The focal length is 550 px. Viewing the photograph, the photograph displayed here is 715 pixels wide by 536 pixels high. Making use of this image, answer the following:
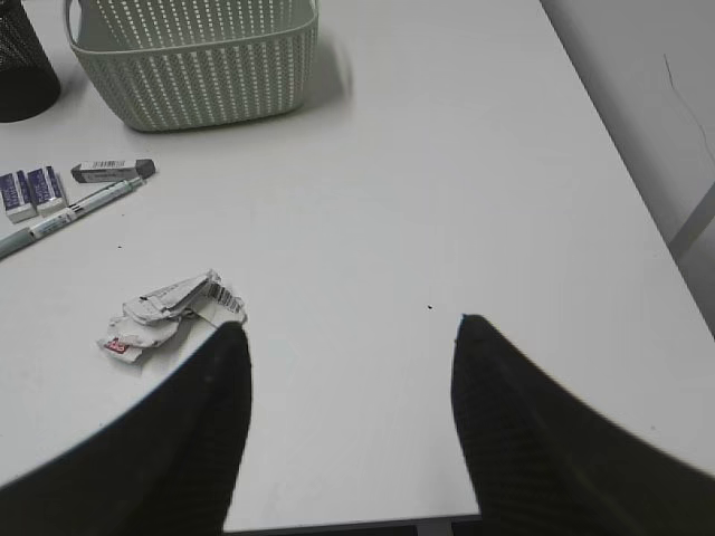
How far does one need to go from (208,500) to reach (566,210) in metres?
0.40

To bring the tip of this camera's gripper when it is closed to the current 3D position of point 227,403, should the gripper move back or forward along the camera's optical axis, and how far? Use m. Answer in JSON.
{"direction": "back", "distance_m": 0.021}

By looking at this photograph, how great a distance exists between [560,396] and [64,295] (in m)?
0.39

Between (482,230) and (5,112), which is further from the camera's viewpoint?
(5,112)

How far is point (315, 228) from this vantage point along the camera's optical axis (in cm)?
42.8

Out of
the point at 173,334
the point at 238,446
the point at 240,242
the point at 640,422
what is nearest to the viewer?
the point at 238,446

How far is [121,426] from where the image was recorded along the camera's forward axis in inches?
3.09

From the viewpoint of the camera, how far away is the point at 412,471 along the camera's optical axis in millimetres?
318

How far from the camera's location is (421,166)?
1.538 feet

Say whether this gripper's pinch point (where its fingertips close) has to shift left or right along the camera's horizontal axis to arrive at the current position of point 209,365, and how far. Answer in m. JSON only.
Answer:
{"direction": "left", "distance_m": 0.025}

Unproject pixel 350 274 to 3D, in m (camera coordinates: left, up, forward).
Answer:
(0.007, -0.020, 0.401)

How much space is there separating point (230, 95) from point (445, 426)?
0.32 metres

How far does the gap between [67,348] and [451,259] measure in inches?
10.73

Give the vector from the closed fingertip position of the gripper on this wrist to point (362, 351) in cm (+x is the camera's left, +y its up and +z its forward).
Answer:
(-0.3, -4.4, 24.2)

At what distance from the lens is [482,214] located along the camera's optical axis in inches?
17.13

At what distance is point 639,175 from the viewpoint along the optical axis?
49.6 cm

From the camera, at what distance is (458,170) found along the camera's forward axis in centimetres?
46.6

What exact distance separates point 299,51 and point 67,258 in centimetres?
24.5

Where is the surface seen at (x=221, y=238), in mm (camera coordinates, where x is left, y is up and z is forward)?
(106, 7, 422)

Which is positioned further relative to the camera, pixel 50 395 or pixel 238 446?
pixel 50 395

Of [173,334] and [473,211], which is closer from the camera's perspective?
[173,334]

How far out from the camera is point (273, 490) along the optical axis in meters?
0.31

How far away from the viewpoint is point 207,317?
37.9cm

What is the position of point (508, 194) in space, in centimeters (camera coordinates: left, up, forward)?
(-12.2, 4.3, 44.8)

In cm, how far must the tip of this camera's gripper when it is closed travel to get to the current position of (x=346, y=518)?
22.1

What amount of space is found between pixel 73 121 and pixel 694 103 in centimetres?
53.8

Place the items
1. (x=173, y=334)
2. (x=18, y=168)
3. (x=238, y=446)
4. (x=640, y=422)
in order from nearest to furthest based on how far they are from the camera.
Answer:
(x=238, y=446) → (x=640, y=422) → (x=173, y=334) → (x=18, y=168)
